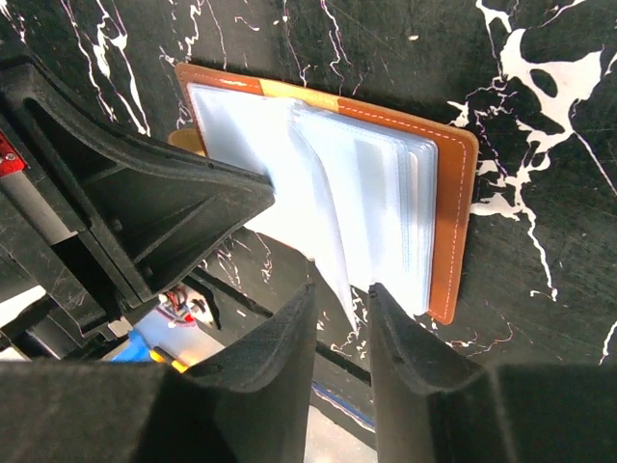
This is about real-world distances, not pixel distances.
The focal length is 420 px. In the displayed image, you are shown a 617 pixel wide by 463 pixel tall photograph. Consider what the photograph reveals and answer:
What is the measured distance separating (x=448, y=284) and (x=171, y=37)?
17.9 cm

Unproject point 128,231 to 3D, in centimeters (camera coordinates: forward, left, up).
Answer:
(18.7, 7.7, 0.0)

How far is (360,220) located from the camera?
0.186 meters

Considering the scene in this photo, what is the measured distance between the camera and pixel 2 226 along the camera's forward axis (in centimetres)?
13.7

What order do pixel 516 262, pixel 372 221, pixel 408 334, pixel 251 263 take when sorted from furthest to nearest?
pixel 251 263
pixel 372 221
pixel 516 262
pixel 408 334

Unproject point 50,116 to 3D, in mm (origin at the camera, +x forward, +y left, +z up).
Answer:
(144, 84, 38)

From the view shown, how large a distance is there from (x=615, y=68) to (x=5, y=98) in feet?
0.559

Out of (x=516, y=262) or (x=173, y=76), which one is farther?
(x=173, y=76)

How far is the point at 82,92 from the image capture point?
318mm

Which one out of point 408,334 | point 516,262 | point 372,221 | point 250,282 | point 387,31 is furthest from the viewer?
point 250,282

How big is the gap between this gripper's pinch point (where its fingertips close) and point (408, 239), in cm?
4.4

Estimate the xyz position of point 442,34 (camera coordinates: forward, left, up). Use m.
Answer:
(0.126, -0.041, 0.061)

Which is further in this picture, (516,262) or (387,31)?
(516,262)

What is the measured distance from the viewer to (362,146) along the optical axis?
0.161 metres

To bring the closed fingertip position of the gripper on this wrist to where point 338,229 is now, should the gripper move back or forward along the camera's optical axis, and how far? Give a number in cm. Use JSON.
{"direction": "forward", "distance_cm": 5.3}

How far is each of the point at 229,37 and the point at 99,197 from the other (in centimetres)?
8.7

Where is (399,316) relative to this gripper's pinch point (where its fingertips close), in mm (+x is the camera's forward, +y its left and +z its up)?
(-42, -12, -2)

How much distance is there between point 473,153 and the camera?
5.45 inches

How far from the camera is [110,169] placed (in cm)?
16.0

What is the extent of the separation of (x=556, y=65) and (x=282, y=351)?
106 millimetres

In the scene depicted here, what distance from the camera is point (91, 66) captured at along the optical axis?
28.4 centimetres

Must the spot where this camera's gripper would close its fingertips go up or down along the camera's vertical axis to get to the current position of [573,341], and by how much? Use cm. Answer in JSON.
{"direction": "down", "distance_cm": 2.6}

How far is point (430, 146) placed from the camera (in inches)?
5.72

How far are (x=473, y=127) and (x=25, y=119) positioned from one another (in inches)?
5.57

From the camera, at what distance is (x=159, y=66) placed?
235 mm

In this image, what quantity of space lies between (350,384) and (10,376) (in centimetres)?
34.0

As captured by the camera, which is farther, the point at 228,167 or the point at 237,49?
the point at 228,167
